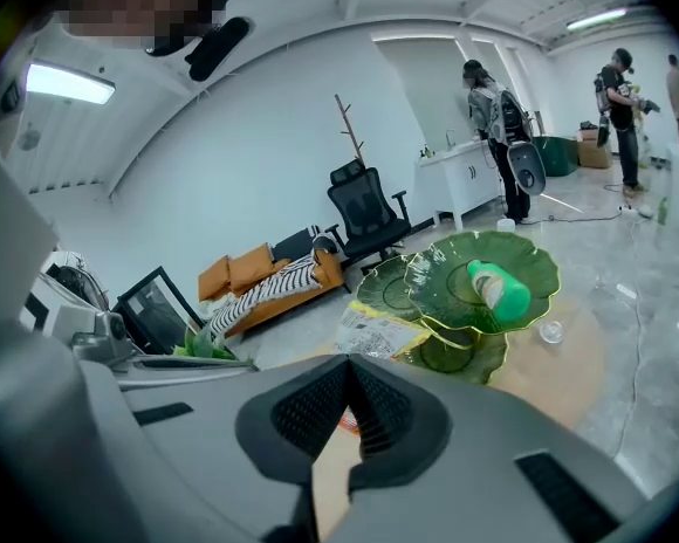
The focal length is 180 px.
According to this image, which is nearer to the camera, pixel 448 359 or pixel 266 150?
pixel 448 359

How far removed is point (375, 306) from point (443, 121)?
2.504 metres

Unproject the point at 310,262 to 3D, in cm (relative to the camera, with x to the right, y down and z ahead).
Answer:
(-26.3, -8.0, 160.7)

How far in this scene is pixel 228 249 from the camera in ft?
6.445

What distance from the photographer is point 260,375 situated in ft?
0.249

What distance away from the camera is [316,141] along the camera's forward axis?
5.286 feet

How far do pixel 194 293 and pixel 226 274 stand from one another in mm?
826

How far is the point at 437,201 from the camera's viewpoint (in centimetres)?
176.9

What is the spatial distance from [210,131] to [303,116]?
1.086 m

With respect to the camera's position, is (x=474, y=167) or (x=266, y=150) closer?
(x=474, y=167)

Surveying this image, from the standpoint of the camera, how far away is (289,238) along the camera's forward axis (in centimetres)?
196.1

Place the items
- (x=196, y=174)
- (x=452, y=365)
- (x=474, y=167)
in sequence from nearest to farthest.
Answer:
(x=452, y=365)
(x=474, y=167)
(x=196, y=174)

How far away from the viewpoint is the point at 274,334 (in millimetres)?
1651

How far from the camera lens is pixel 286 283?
5.036 feet

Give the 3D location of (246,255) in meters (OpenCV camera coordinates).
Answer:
(-1.070, -0.178, 1.913)

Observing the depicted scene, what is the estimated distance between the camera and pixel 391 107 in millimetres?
1487

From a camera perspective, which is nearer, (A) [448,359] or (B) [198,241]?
(A) [448,359]

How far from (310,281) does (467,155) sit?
6.369ft

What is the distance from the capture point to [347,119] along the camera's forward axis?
1383 millimetres

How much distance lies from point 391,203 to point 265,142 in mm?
1561

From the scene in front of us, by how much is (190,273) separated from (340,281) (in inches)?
81.30

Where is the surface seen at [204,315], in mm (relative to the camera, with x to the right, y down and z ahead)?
(-1513, 492, 1700)

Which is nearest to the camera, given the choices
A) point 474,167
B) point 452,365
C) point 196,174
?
point 452,365
